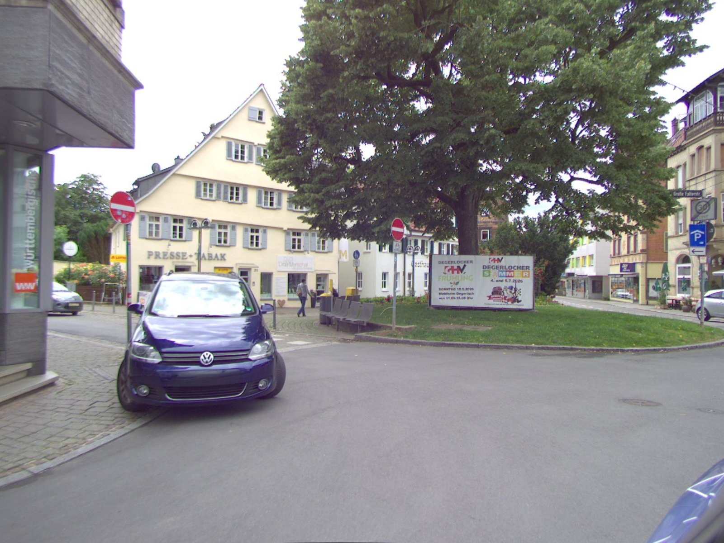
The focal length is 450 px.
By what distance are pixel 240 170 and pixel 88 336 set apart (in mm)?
17184

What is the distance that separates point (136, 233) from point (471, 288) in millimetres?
18263

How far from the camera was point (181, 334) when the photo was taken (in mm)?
4827

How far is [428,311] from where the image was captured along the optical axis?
14756mm

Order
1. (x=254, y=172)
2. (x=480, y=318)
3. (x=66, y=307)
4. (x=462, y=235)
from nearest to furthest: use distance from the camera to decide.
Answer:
(x=480, y=318) < (x=462, y=235) < (x=66, y=307) < (x=254, y=172)

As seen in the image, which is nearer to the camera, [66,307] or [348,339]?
[348,339]

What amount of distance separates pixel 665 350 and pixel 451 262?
734 centimetres

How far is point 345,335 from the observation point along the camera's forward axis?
12.2m

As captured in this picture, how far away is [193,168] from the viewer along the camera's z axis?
25.2 meters

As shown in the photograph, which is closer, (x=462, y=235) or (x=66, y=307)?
(x=462, y=235)

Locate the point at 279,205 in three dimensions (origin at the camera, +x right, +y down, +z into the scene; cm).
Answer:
(-521, -400, 2805)

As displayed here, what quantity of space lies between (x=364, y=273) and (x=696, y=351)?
24656mm

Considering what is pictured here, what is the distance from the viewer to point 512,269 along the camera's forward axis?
51.3ft

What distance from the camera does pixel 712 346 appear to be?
1022 centimetres

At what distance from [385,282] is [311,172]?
51.8 feet

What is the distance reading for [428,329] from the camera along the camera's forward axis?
38.5 ft

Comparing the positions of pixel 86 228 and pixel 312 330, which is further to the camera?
pixel 86 228

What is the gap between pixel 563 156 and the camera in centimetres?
1153

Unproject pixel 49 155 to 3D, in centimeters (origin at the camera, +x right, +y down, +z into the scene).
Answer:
(-437, -155, 606)

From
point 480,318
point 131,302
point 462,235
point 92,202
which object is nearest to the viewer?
point 131,302

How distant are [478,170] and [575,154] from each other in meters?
2.36

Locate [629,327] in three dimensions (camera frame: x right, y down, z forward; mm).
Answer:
(6571, 1331, 11393)

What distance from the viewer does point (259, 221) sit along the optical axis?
27.5m
